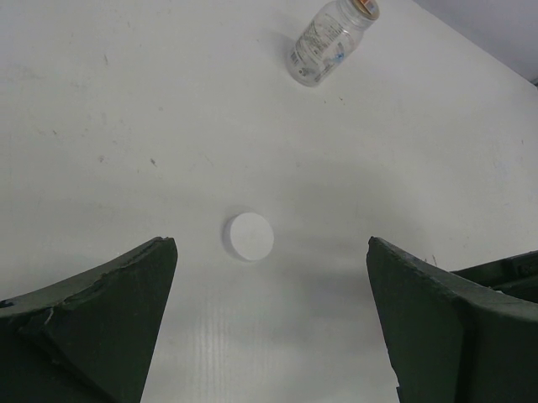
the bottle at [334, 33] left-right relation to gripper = right
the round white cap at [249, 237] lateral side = left
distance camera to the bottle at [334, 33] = 30.2 centimeters
